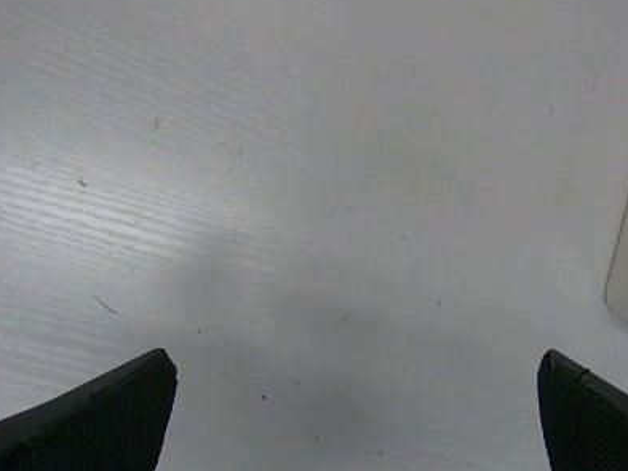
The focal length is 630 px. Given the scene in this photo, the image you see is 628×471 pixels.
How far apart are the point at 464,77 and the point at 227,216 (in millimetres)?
145

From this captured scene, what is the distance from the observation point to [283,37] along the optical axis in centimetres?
32.1

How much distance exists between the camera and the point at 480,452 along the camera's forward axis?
32.8 cm

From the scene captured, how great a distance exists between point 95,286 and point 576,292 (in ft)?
0.830

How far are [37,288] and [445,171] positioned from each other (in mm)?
206

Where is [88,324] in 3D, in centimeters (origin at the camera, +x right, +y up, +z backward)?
(-10.3, -4.2, -29.8)

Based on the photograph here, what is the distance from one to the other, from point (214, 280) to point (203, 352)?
0.035 meters

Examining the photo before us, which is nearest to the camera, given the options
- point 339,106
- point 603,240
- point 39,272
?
point 39,272

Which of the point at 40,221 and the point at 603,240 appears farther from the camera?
the point at 603,240

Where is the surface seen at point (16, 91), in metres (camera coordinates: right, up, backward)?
(-0.131, 0.063, -0.298)

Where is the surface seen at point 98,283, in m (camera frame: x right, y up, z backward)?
(-0.099, -0.023, -0.300)

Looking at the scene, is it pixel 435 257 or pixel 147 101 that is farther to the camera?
pixel 435 257

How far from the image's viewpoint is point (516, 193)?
33.9 cm

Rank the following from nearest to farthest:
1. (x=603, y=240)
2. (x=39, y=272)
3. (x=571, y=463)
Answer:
(x=571, y=463) < (x=39, y=272) < (x=603, y=240)

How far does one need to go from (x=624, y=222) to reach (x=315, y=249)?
17.9 centimetres

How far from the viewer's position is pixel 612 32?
354mm

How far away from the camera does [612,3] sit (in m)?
0.354

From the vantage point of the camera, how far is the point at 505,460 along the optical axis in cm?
33.0

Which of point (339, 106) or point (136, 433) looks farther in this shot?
point (339, 106)

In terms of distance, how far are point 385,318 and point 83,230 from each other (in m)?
0.151

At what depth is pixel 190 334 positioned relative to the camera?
0.306 m

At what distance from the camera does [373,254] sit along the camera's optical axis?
1.060 ft

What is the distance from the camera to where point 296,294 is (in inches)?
12.42
